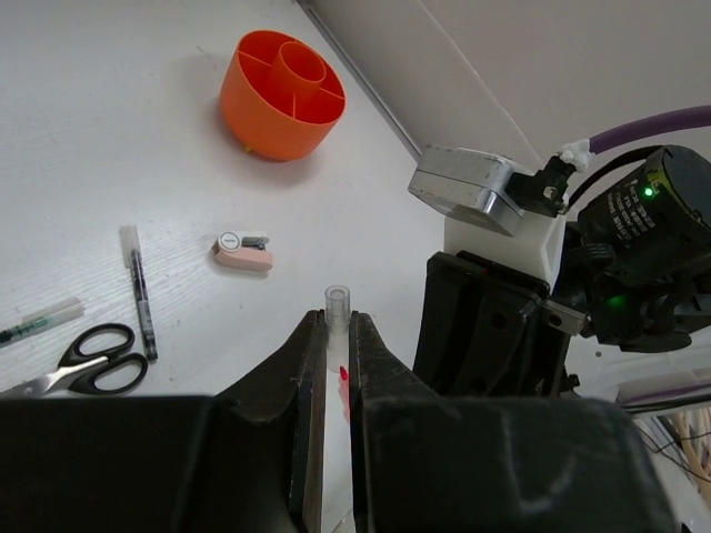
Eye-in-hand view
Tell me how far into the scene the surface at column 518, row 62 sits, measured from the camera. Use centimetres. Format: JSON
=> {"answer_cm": 67.9}
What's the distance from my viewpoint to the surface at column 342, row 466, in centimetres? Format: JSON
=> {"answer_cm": 46.0}
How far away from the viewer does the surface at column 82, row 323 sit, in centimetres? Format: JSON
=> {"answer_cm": 38.4}
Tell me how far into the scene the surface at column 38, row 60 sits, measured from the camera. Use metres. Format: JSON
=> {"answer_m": 0.465}
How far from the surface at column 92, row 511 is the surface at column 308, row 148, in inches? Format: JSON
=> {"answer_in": 22.5}
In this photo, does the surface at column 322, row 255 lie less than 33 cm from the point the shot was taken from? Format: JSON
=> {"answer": false}
